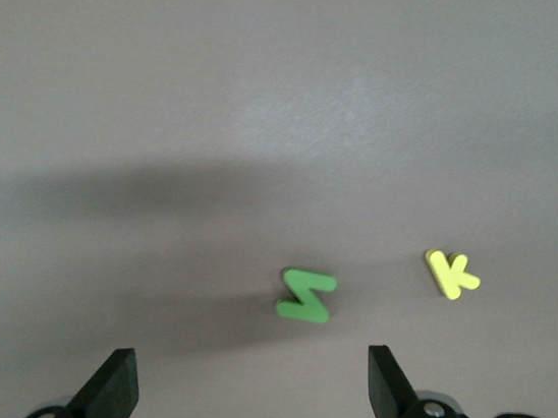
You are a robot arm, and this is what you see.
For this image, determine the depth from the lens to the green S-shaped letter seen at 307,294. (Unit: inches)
9.2 inches.

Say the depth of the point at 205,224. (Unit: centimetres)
23.1 centimetres.

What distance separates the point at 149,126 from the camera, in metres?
0.222 metres.

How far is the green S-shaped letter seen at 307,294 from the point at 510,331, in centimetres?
13.8 centimetres.

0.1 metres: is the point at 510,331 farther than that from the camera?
Yes.

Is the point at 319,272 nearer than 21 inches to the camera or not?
Yes.

